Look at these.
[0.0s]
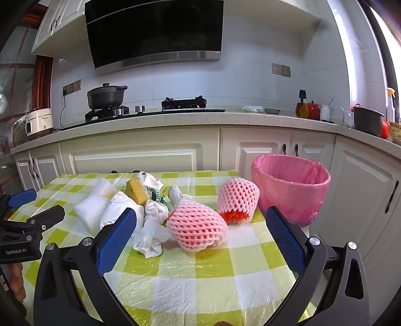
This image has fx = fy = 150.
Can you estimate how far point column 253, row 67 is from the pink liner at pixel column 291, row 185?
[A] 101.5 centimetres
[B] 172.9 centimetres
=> A
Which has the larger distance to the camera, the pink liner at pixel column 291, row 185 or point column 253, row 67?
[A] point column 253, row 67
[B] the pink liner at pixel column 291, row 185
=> A
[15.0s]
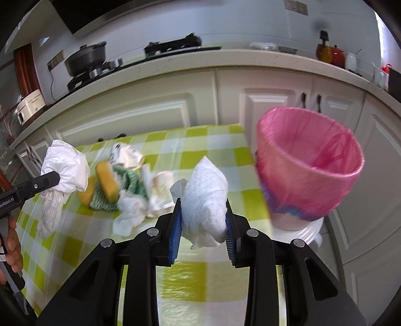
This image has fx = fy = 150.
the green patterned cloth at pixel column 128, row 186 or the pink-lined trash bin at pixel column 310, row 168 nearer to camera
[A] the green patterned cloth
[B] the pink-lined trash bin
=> B
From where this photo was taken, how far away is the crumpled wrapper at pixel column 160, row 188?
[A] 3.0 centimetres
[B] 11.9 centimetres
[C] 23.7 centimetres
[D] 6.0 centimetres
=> C
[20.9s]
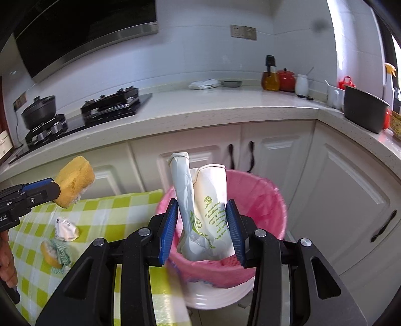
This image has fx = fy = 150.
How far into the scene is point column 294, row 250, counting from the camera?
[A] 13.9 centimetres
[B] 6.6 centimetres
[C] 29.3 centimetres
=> B
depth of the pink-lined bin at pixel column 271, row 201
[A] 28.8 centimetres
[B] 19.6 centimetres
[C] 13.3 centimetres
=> A
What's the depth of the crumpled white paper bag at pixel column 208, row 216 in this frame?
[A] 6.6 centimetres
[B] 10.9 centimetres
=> B
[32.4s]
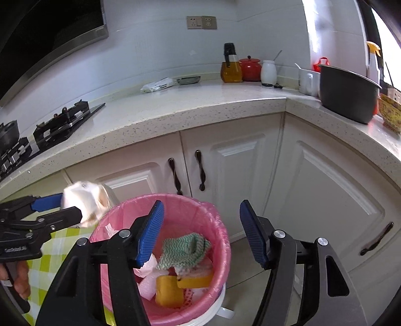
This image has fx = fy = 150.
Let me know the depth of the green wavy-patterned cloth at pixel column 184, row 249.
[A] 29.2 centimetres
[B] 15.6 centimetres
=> A
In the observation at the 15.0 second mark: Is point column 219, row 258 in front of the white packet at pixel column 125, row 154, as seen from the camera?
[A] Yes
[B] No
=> A
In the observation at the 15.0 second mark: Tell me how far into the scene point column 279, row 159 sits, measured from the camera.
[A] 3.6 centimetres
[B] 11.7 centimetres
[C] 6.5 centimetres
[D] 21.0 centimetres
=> D
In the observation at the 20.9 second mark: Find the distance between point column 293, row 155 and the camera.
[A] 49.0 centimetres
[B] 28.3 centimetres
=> A
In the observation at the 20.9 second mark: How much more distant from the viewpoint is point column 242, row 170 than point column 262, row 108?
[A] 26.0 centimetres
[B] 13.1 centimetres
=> B
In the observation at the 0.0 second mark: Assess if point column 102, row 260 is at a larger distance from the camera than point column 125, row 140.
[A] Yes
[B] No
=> B
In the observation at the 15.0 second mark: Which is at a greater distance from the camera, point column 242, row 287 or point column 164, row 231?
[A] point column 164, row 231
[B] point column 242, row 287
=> B
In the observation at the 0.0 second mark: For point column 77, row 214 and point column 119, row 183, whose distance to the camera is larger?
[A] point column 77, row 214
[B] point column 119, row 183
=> B
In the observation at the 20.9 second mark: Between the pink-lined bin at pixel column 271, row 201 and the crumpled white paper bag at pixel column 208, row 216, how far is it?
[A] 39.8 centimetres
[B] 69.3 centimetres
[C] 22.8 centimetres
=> C
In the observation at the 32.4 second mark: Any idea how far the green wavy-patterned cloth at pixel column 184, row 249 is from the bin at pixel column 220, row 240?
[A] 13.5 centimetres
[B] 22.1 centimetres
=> A
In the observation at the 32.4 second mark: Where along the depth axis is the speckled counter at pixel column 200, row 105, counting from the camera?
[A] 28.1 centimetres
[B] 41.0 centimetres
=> A
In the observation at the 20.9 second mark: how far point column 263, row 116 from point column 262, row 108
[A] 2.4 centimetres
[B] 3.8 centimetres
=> A
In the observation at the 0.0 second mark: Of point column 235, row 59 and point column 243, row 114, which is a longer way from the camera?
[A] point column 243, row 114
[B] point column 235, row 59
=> B
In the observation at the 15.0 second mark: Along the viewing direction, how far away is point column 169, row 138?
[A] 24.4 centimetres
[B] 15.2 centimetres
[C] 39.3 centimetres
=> C
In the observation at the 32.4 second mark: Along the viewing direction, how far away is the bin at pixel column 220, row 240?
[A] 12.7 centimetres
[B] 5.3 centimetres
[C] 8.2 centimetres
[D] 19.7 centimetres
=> D
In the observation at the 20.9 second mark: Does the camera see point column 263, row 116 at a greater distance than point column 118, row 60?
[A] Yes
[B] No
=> B
